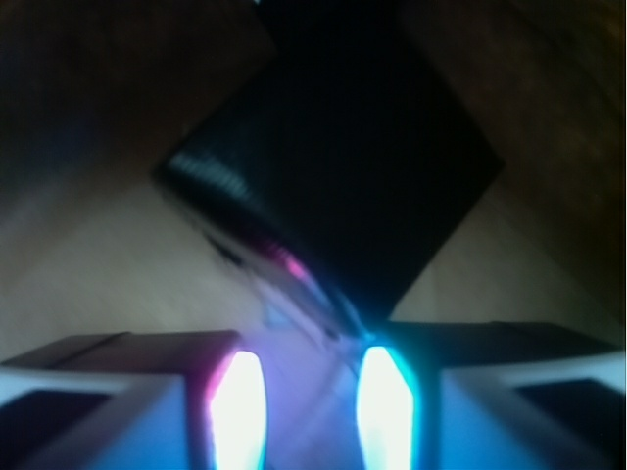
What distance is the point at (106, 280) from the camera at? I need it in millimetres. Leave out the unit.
66
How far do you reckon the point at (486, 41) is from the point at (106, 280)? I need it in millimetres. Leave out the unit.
104
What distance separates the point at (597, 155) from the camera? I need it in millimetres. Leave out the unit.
75
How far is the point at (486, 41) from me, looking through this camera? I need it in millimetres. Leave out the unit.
74
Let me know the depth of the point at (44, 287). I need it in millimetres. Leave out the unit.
64
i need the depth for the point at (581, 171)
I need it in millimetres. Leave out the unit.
77
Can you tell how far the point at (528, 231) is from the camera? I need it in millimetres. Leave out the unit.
80
